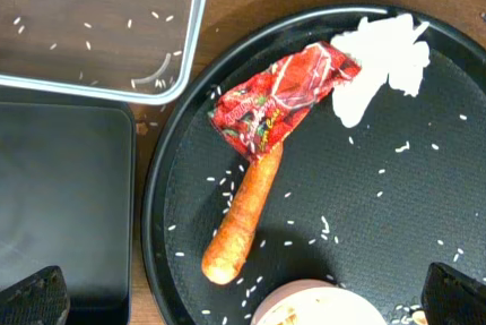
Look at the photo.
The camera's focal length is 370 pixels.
To bring the tool in line with the round black tray at (451, 177), nudge it right.
To line up with the red wrapper at (275, 97), the gripper must shift right.
As far as I can tell, the round black tray at (451, 177) is 33.8 centimetres from the camera.
The along-axis distance from the fingertips to the red wrapper at (275, 97) works out to 22.4 centimetres.
